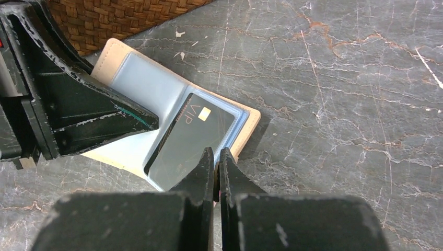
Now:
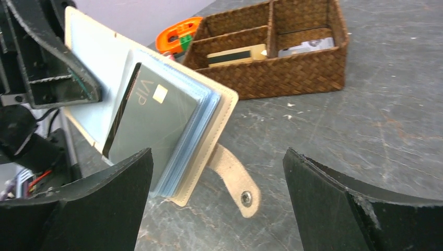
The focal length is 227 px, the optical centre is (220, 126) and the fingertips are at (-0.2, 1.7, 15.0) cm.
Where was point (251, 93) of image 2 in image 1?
[116, 31]
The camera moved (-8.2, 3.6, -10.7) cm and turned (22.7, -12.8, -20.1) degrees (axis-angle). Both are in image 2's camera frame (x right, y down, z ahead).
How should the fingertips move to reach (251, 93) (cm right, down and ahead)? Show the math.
In image 1: (116, 31)
Lens distortion: small
With the camera's turn undone = (116, 31) rotated by (-22.7, 12.8, 20.1) degrees = (197, 110)
Shift in x = 197 - 251 = -54 px
Pixels from centre = 197 - 220 = -23 px
Depth = (focal length * move right - pixels from centre * move ahead) / shift = (227 * (-8.2) - (-23) * (-10.7)) / (-54) = (-1861.4 - 246.1) / (-54) = -2107.5 / (-54) = 39.0 cm
Right of the camera = (x - centre x) * depth / focal length = (251 - 220) * 39.0 / 227 = 5.3 cm
Down from the camera = (y - centre y) * depth / focal length = (93 - 126) * 39.0 / 227 = -5.7 cm
Offset = (right, down, depth) - fingertips = (5.3, -5.7, 39.0) - (-0.2, 1.7, 15.0) = (5.5, -7.4, 24.0) cm
Is that point where the fingertips would close? no
